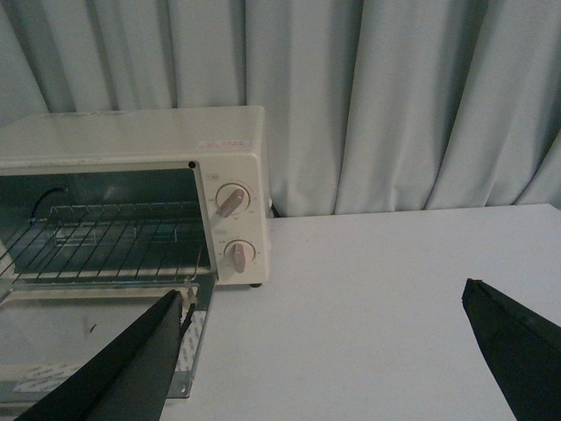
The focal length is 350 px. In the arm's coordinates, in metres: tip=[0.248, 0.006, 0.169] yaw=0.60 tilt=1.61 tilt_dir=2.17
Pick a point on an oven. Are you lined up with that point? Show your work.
Oven: pixel (131, 158)
Spot straight below the gripper: below the picture
Gap right in the picture ≈ -0.165 m
Gap up in the picture ≈ 0.269 m
Picture right, in the arm's axes = (cos(yaw), sin(yaw)) = (cos(0.60), sin(0.60)) = (0.825, 0.565)
Picture up, in the arm's axes = (-sin(yaw), cos(yaw)) = (-0.565, 0.825)
Move = gap right × picture right + gap up × picture up = -0.165 × (0.825, 0.565) + 0.269 × (-0.565, 0.825) = (-0.288, 0.129) m
Goal = tip + move = (0.248, 0.006) + (-0.288, 0.129) = (-0.040, 0.135) m
Length of the move = √((-0.288)² + 0.129²) = 0.316 m
Lined up (within 0.02 m)? 0.316 ≥ 0.02, so no
